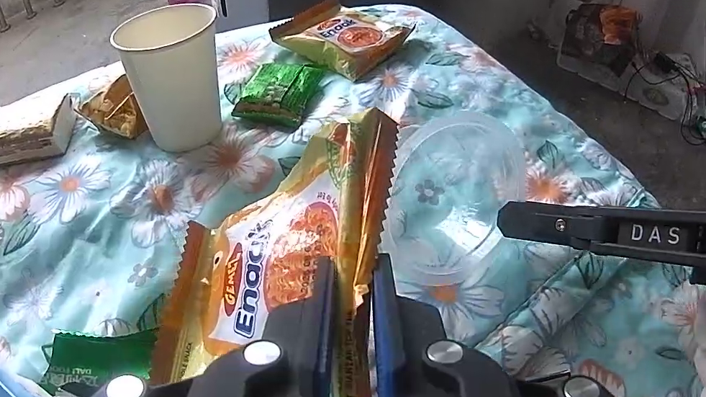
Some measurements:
Which way must the green wrapper at (281,92) move to reach the white paper cup, left or right?
Answer: left
Assuming the yellow Enaak snack wrapper at (281,251) stays put, should the green wrapper at (281,92) be carried down or up in the picture to reach it?
Answer: down
Where the yellow Enaak snack wrapper at (281,251) is the reference, is the white paper cup right or left of it in the photo?
Answer: left
Is the green wrapper at (281,92) more than 100 millimetres wide from edge to edge? (yes/no)
Answer: no
